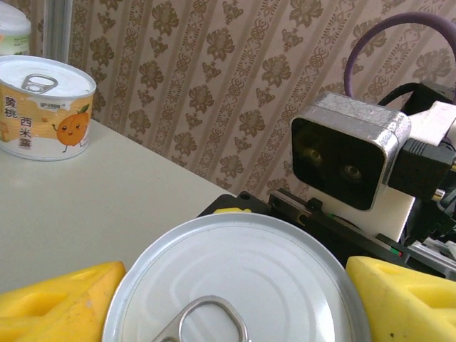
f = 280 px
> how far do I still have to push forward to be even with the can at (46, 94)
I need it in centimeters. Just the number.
14.3
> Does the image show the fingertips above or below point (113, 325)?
above
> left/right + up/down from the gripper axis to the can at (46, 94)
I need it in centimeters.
left 14.1, then up 3.4
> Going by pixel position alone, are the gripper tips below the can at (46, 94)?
yes
